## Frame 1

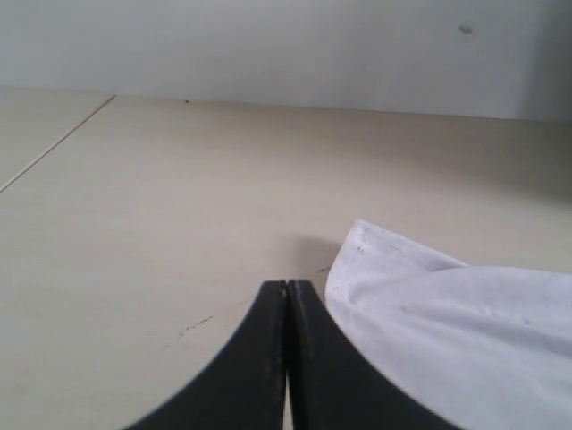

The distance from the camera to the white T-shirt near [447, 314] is 341 mm.
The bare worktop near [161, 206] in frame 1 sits 458 mm from the camera.
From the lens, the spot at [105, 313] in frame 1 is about 341 mm away.
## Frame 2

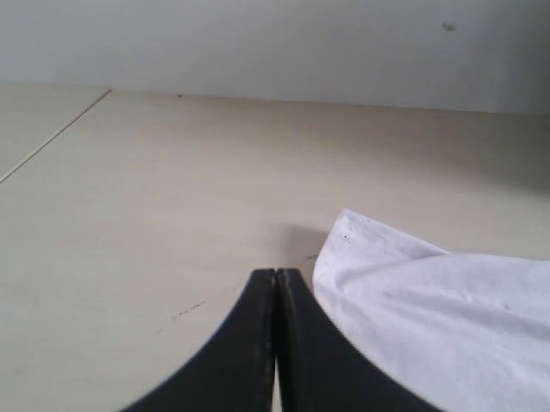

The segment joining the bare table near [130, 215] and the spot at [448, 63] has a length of 480 mm.
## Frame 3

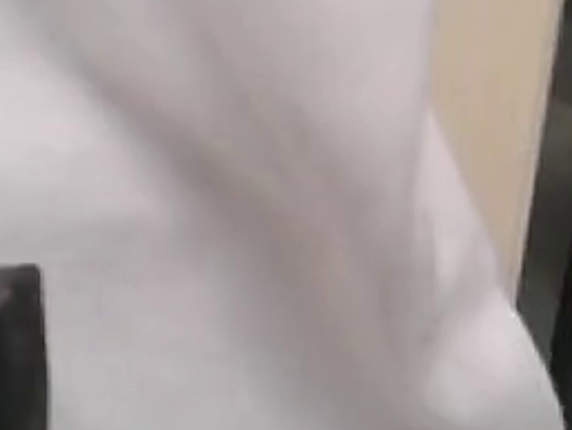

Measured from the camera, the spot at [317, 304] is 160 mm away.
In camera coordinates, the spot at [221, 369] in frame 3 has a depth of 162 mm.
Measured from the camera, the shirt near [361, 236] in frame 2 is 404 mm away.
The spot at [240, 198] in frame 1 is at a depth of 470 mm.
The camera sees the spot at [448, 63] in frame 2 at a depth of 610 mm.
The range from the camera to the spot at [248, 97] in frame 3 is 142 mm.
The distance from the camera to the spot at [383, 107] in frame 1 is 659 mm.
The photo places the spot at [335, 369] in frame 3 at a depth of 166 mm.
